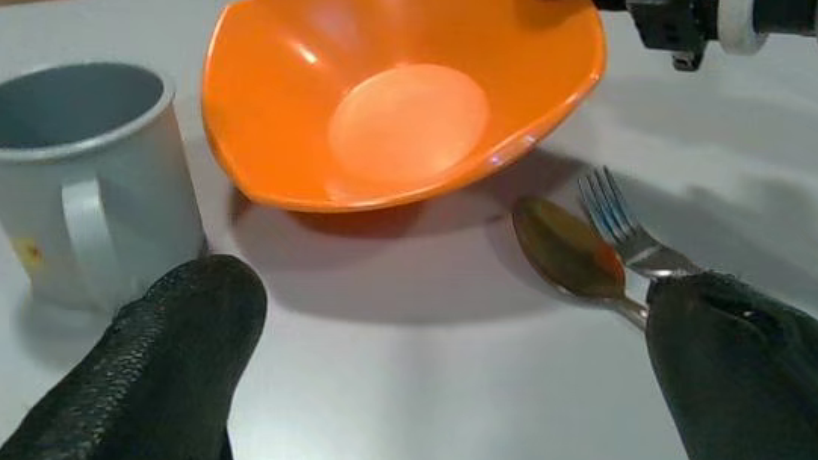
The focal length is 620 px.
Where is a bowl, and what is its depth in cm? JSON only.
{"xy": [393, 71], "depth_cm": 37.0}
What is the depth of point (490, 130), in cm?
31.2
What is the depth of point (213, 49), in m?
0.32
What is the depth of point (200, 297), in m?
0.08
